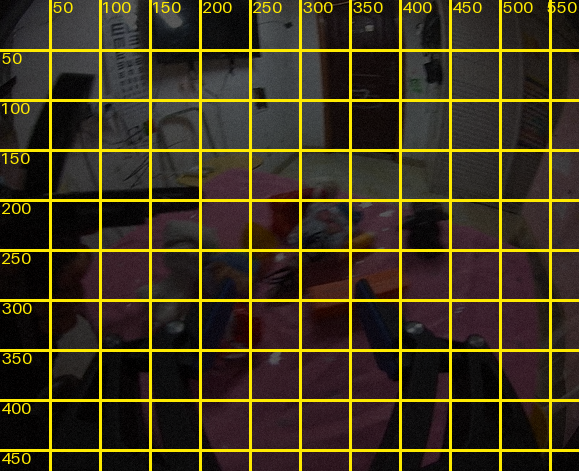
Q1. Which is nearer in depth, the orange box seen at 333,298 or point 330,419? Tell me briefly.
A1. point 330,419

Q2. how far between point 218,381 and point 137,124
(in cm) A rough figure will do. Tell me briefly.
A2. Approximately 112 centimetres.

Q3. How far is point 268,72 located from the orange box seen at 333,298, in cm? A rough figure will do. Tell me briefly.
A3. They're about 210 centimetres apart.

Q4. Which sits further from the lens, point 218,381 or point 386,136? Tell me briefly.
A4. Looks like point 386,136.

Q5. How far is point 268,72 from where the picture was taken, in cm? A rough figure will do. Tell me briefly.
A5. 166 centimetres or so.

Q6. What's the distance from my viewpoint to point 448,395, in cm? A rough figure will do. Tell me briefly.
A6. About 11 centimetres from the camera.

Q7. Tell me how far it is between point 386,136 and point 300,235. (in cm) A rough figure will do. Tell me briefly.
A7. About 250 centimetres, straight-line.

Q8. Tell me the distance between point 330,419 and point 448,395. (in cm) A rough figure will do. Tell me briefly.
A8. 10 centimetres

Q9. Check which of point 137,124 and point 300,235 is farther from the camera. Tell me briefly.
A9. Point 137,124 sits farther back.

